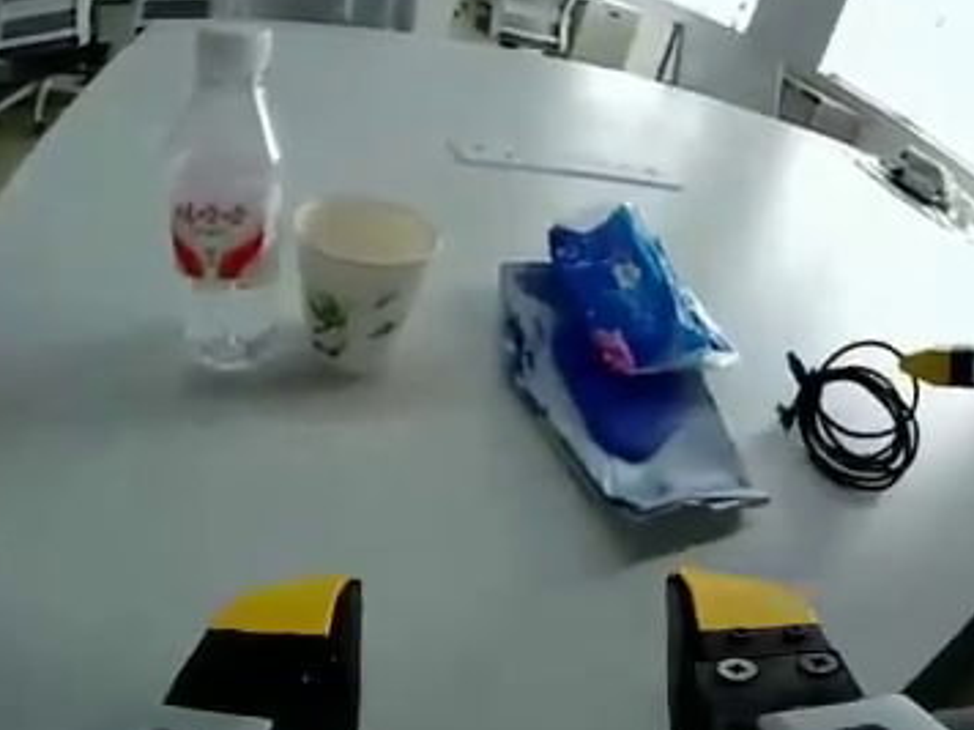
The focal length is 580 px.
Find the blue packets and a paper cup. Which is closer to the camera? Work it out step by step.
Blue packets: at (625, 351), depth ≈ 34.7 cm
Paper cup: at (362, 274), depth ≈ 26.0 cm
Depths: 26.0 < 34.7
Closer to the camera: paper cup
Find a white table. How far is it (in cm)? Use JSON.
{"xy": [173, 526], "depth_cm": 20.7}
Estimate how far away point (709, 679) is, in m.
0.073
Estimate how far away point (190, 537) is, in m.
0.206
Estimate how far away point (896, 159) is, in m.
1.491
